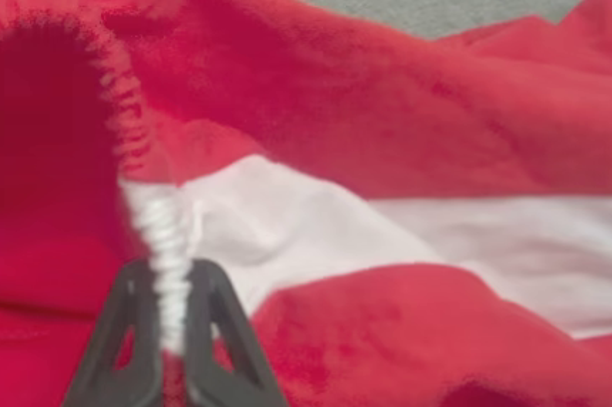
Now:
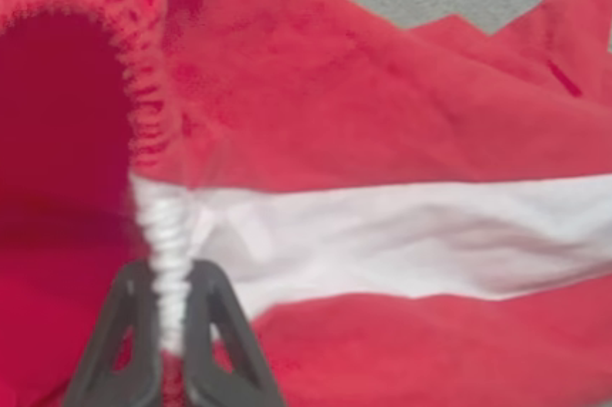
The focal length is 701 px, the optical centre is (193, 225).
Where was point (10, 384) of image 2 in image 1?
out of view
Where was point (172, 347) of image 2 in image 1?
on the gripper
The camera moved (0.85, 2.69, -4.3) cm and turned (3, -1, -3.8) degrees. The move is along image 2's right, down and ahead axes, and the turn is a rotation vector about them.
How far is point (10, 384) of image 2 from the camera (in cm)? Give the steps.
Match in image 1: out of view, so can't triangulate
Estimated depth: about 13.3 cm
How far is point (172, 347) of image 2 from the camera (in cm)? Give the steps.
Match in image 1: it moves with the camera, so can't triangulate
Estimated depth: about 8.9 cm
